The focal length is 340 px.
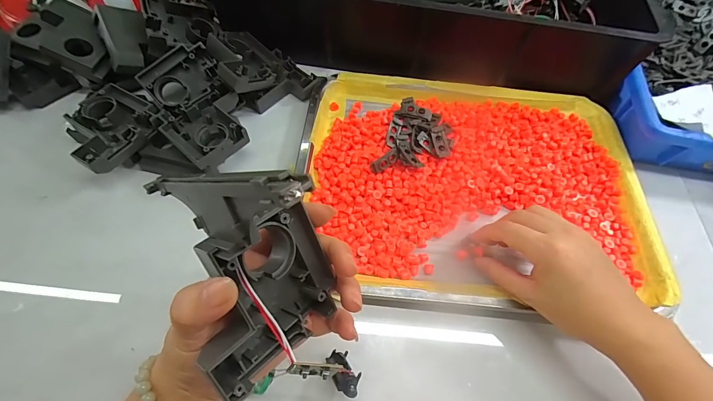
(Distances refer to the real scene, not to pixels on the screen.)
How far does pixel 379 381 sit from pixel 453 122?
27.3cm

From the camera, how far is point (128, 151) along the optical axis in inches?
12.68

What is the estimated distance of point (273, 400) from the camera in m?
0.261

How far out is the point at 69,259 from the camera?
360 mm

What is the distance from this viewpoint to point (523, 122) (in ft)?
1.273

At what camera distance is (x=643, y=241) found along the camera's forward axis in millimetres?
320

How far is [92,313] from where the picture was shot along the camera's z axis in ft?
0.919

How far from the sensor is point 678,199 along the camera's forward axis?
37.1 centimetres

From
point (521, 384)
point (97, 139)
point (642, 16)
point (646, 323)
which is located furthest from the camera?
point (642, 16)

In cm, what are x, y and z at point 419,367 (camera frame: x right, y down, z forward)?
(5.2, 13.7, 27.6)

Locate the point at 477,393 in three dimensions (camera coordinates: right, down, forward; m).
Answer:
(0.096, 0.154, 0.268)

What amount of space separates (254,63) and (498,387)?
403mm

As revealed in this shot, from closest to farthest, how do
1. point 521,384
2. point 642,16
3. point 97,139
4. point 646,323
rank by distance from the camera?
point 646,323
point 521,384
point 97,139
point 642,16

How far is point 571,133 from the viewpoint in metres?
0.393

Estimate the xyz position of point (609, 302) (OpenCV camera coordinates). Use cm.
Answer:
(17.2, 7.0, 22.9)

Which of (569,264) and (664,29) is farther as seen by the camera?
(664,29)

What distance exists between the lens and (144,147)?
336mm

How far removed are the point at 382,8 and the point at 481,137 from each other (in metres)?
0.194

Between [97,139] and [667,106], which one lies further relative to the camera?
[667,106]

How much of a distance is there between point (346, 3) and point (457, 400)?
16.70 inches

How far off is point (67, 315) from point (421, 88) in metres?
0.411

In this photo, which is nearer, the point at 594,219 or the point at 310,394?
the point at 310,394

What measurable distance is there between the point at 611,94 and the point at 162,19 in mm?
530
